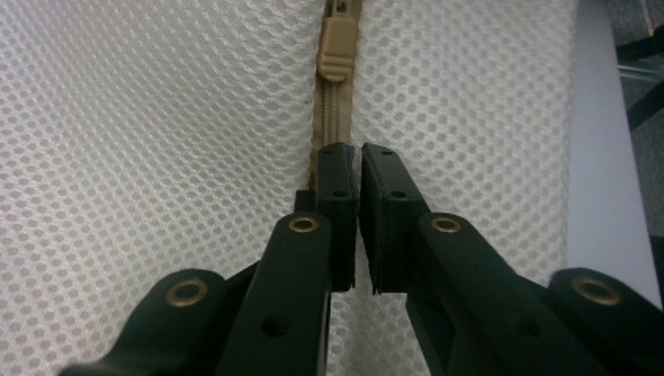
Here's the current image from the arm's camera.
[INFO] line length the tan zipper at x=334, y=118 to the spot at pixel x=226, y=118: 0.042m
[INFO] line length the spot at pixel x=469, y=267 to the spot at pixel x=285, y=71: 0.094m
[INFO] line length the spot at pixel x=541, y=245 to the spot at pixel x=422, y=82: 0.070m
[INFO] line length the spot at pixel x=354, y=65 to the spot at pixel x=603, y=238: 0.112m
